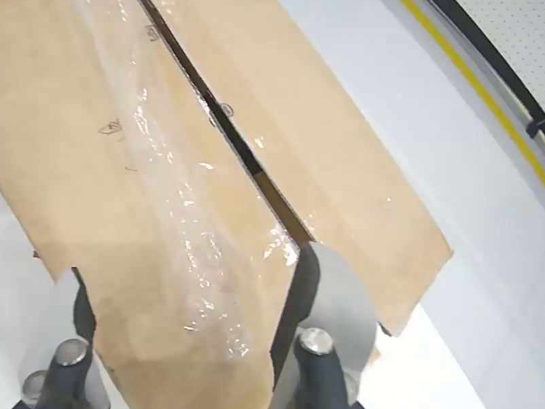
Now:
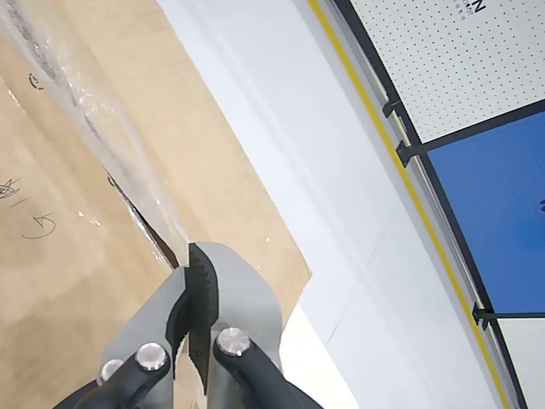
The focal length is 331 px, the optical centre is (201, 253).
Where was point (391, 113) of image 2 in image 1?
[538, 133]
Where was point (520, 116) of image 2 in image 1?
out of view
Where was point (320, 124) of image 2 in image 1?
[447, 150]
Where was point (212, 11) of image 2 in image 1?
[319, 48]
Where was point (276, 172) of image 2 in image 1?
hidden
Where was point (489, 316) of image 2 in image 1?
out of view
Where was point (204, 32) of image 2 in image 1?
hidden
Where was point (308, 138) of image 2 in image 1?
[433, 166]
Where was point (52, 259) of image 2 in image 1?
[152, 194]
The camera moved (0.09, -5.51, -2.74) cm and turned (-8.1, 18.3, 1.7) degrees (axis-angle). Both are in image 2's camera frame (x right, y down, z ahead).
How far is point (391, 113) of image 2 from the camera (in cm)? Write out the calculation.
Match in image 1: (538, 133)
Lens distortion: too large to triangulate
Estimated depth ≈ 199.6 cm
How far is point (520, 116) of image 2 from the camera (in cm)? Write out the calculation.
Match in image 1: out of view, so can't triangulate
Estimated depth ≈ 158.6 cm
